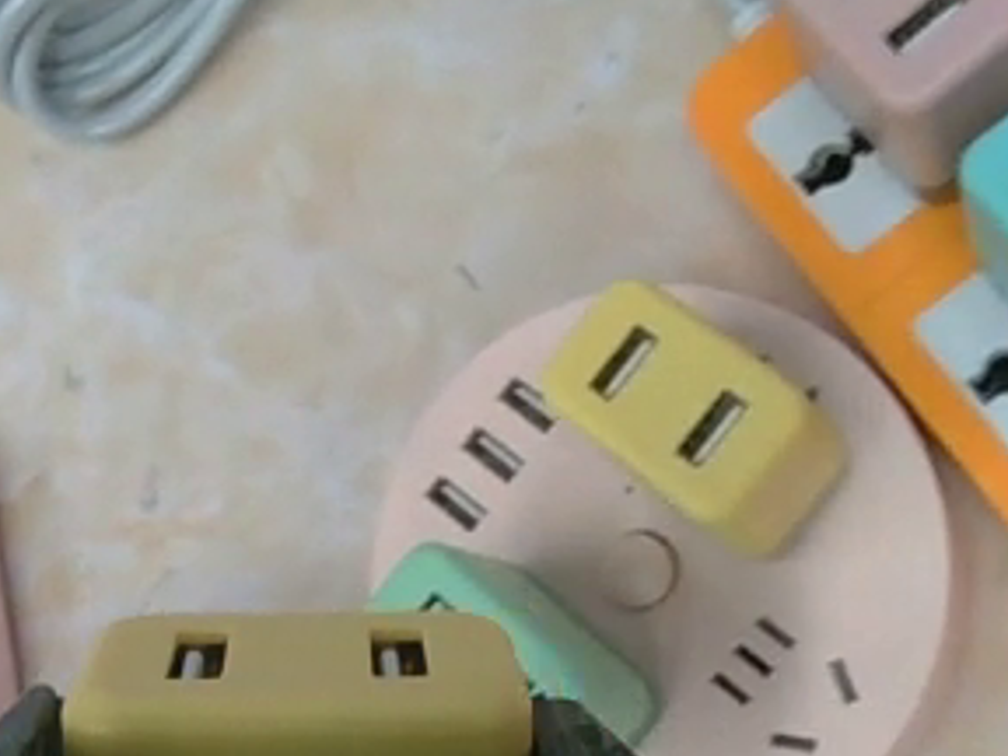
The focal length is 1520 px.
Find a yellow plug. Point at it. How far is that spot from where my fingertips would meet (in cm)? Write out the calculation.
Where the fingertips would meet: at (320, 723), depth ≈ 14.9 cm
Yellow plug: at (663, 390), depth ≈ 23.3 cm
Ahead = object depth - fingertip depth = 23.3 - 14.9 = 8.4 cm
Right of the fingertips ≈ 5.0 cm
Down from the fingertips ≈ -3.9 cm
Distance = √(ahead² + right² + down²) = √(8.4² + 5.0² + (-3.9)²) = 10.5 cm
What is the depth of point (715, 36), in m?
0.317
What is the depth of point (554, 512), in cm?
28.5
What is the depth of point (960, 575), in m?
0.262
